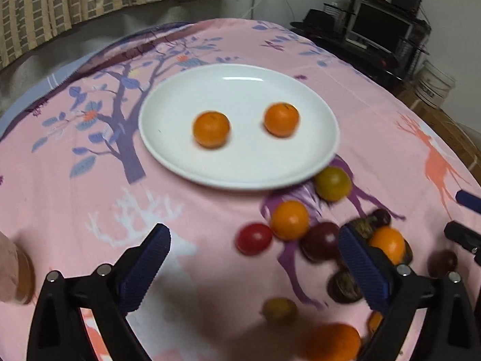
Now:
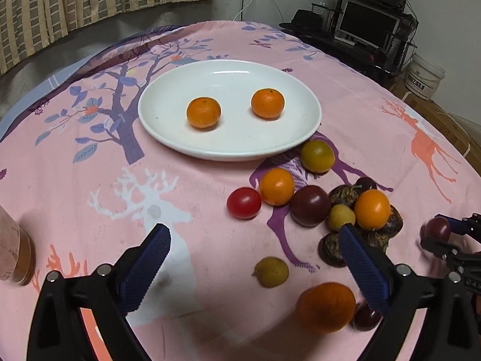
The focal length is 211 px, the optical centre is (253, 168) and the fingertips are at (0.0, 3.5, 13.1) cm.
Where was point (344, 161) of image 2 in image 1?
[359, 186]
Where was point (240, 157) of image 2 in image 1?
[250, 188]
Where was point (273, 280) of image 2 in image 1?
[282, 322]
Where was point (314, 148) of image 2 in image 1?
[330, 175]
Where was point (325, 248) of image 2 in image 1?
[335, 286]
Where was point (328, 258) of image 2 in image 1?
[337, 296]
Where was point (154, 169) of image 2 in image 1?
[156, 192]
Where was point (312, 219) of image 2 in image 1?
[325, 255]
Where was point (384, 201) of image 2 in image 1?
[399, 239]
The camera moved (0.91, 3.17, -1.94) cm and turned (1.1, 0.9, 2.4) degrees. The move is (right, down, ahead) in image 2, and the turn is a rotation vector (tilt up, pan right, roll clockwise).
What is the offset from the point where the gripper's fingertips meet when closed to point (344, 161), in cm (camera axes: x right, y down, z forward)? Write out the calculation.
In image 1: (359, 186)
Lens distortion: too large to triangulate
Depth by eye ≈ 26.1 cm
Right of the camera ≈ 12.1 cm
Down from the camera ≈ -0.9 cm
From the fingertips = (right, down, depth) - fingertips = (12.1, -0.9, 26.1) - (0.0, 3.5, 13.1) = (12.1, -4.4, 13.0) cm
Between the fingers? no
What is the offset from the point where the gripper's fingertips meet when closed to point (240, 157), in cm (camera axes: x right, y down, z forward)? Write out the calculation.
In image 1: (250, 188)
Lens distortion: small
Corrected for the turn = (250, 188) rotated by (-1.1, -0.9, -2.4) degrees = (248, 192)
Disparity in y = 192 - 157 = 35 px
Pixels from centre = 192 - 168 = 24 px
Depth = (focal length · move down - pixels from centre · move ahead) / disparity = (211 · 3.17 - 24 · (-1.94)) / 35 = (668.87 - (-46.56)) / 35 = 715.43 / 35 = 20.4 cm
Right of the camera = (x - centre x) · depth / focal length = (240 - 253) · 20.4 / 211 = -1.3 cm
Down from the camera = (y - centre y) · depth / focal length = (157 - 168) · 20.4 / 211 = -1.1 cm
From the fingertips = (right, down, depth) - fingertips = (-1.3, -1.1, 20.4) - (0.0, 3.5, 13.1) = (-1.3, -4.6, 7.3) cm
Between the fingers? no
